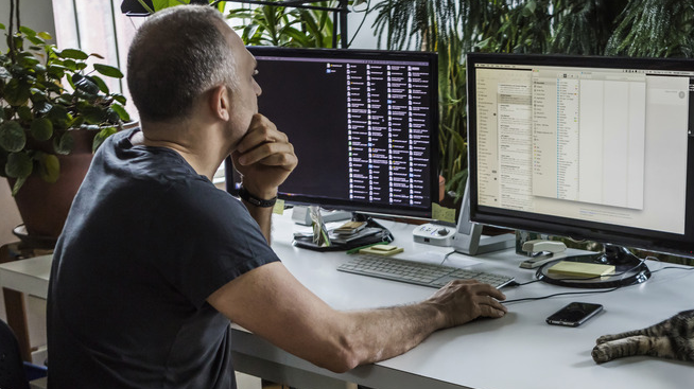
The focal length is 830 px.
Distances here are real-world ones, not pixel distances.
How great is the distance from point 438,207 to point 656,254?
69 cm

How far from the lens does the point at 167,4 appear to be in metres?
2.19

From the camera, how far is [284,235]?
223 cm

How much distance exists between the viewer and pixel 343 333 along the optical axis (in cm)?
132

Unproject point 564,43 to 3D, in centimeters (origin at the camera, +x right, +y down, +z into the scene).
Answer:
(56, -39, 217)

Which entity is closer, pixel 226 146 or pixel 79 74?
pixel 226 146

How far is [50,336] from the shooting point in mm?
1360

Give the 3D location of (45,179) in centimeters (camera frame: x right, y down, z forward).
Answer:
(-84, -4, 232)

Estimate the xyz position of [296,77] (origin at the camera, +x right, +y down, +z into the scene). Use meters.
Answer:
(-0.12, -0.29, 2.04)

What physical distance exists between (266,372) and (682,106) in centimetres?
92

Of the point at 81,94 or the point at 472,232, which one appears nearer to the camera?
the point at 472,232

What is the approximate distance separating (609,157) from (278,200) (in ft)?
2.82

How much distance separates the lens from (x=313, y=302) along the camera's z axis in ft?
4.25

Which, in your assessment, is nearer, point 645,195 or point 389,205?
point 645,195

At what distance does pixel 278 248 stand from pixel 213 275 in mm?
896

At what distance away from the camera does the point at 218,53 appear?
1372 mm

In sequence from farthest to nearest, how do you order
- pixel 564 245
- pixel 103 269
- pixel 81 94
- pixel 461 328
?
pixel 81 94 → pixel 564 245 → pixel 461 328 → pixel 103 269

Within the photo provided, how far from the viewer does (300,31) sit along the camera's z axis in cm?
346

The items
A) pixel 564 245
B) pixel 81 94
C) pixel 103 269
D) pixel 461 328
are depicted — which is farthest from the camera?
pixel 81 94

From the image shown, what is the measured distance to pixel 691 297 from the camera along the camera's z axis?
1605mm

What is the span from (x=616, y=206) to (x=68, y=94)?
1.54 meters

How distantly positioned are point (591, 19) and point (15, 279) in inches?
62.3

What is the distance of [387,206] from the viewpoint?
6.50 feet
